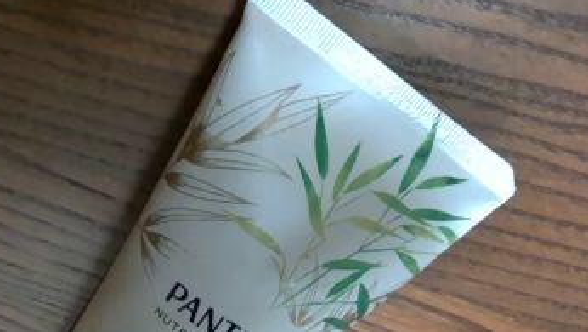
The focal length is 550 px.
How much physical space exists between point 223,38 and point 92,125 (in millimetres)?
40

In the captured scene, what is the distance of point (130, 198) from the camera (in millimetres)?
149

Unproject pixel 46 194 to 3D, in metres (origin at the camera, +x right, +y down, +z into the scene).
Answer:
(-0.067, 0.008, 0.147)

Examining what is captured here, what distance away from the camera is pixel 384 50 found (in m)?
0.137

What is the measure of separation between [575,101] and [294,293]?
0.088 m

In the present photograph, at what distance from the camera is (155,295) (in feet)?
0.413

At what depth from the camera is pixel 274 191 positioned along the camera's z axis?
4.87 inches

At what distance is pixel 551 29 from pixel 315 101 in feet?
0.203

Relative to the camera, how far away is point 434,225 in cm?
13.1

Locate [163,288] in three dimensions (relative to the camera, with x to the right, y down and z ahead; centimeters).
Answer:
(-3.0, 2.8, 12.5)

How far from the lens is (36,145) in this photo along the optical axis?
14.1 centimetres

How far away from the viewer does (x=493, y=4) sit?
0.438ft

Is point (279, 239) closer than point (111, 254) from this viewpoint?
Yes

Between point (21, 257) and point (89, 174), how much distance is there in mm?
35

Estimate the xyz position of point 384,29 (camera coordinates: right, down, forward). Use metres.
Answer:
(0.022, -0.032, 0.134)

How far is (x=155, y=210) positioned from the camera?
12.9cm

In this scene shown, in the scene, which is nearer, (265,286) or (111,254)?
(265,286)

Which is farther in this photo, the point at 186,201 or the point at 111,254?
the point at 111,254

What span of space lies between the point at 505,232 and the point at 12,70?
13.9 cm

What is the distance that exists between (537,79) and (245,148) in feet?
0.253

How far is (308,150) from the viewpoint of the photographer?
125 mm
